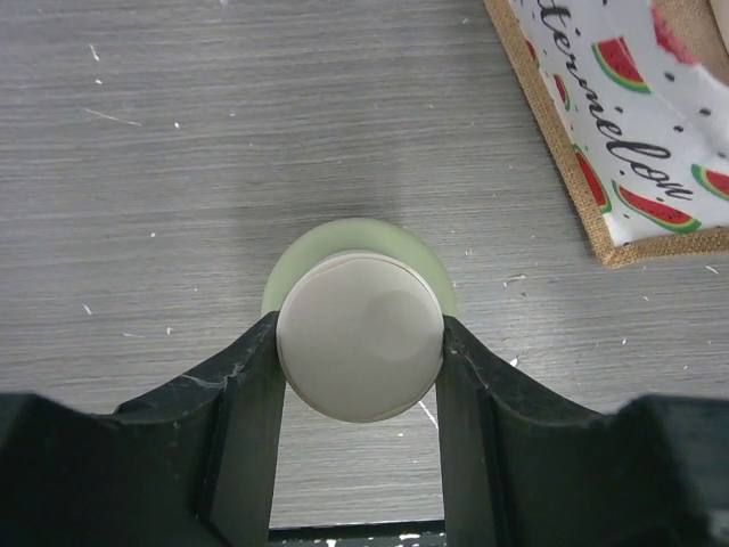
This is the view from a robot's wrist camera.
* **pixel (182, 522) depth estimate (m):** 0.07
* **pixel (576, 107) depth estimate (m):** 0.24
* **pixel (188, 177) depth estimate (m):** 0.29
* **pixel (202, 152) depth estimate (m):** 0.29
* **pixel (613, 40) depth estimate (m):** 0.18
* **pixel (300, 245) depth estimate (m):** 0.15
